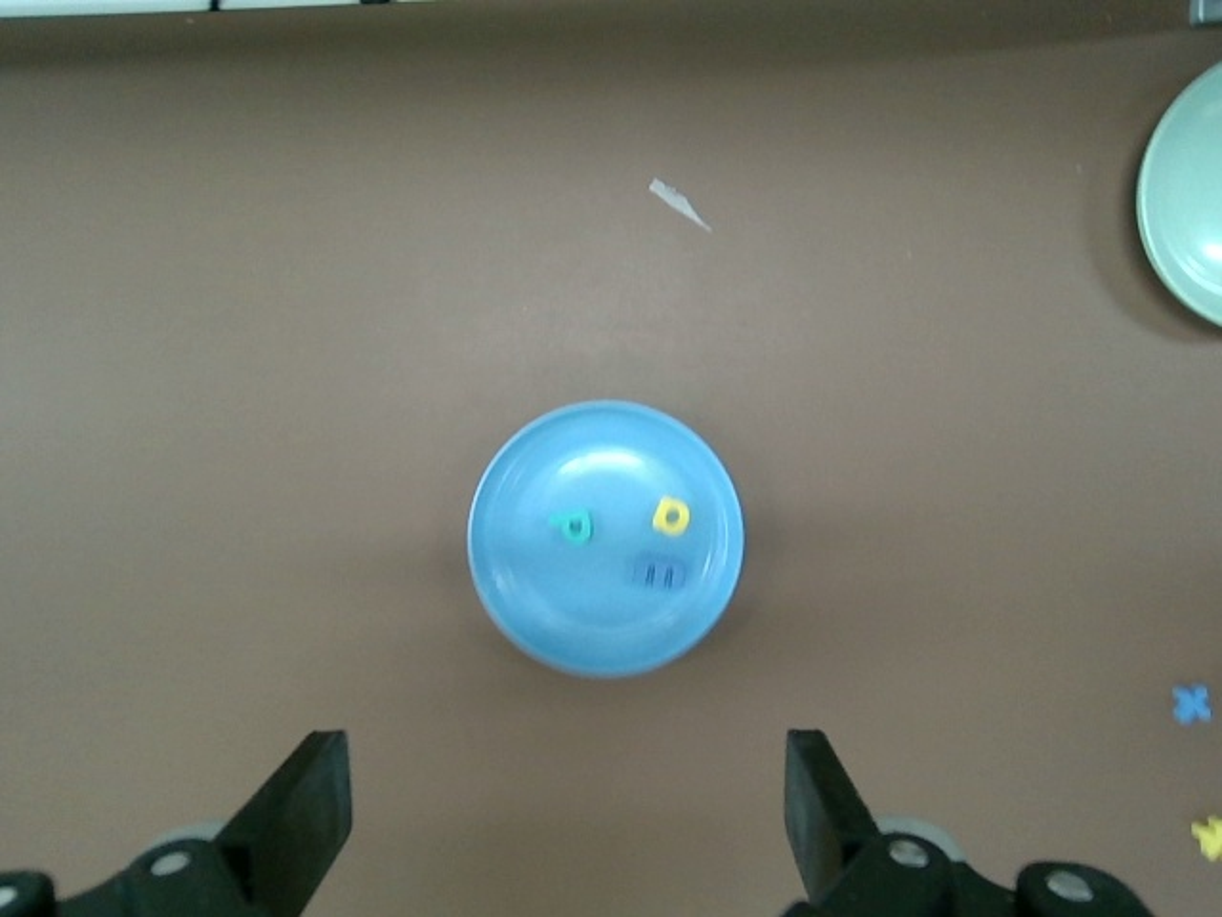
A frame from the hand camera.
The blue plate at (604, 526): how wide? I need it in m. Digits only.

0.199

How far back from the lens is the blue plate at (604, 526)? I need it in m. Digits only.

0.548

